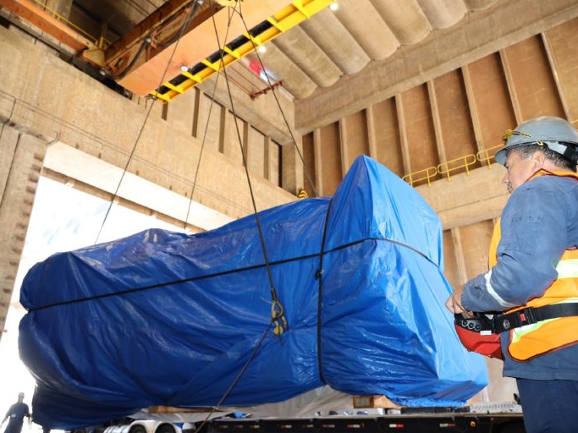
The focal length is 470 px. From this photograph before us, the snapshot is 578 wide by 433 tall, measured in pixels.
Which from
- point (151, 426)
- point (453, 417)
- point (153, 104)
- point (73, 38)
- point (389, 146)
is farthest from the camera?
point (389, 146)

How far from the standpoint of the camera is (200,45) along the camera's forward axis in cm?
866

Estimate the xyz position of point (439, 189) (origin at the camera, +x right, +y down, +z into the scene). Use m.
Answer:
(3.73, -0.66, 11.57)

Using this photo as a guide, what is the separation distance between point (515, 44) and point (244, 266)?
11.2 metres

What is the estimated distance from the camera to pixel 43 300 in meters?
4.60

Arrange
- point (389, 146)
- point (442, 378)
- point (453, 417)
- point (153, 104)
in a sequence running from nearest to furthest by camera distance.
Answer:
point (442, 378)
point (453, 417)
point (153, 104)
point (389, 146)

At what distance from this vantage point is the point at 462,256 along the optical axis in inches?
445

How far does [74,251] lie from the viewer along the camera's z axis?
4521 millimetres

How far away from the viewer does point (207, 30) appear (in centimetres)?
829

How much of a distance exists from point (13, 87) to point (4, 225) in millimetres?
2330

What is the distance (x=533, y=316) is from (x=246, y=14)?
7764mm

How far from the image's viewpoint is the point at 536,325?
5.47 feet

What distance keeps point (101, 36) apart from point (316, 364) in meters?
9.94

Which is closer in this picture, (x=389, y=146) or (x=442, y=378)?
(x=442, y=378)

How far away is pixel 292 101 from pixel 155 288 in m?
11.8

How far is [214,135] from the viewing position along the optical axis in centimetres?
1211

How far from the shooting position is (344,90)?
13.8m

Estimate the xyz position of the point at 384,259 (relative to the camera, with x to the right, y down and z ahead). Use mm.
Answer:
(629, 281, 3074)

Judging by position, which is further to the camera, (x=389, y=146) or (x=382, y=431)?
(x=389, y=146)

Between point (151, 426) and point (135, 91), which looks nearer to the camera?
point (151, 426)

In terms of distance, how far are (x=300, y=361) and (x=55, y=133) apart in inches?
263

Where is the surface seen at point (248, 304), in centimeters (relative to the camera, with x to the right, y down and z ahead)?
(-30, 66, 352)

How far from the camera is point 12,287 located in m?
6.82
